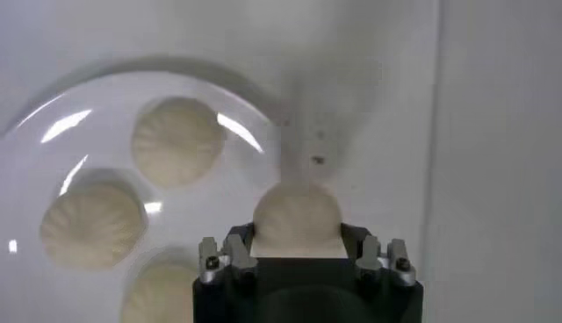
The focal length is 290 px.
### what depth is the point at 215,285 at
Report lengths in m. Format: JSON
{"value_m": 0.142}

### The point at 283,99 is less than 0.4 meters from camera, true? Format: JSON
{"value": true}

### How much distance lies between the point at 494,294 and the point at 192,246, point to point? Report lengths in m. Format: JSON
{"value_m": 0.288}

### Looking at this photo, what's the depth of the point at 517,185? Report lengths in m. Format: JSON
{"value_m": 0.263}

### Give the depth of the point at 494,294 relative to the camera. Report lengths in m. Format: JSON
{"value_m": 0.263}

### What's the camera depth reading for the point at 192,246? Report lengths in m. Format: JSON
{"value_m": 0.281}

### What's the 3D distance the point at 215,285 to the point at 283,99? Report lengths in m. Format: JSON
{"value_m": 0.175}

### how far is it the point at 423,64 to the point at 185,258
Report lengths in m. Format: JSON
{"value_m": 0.295}

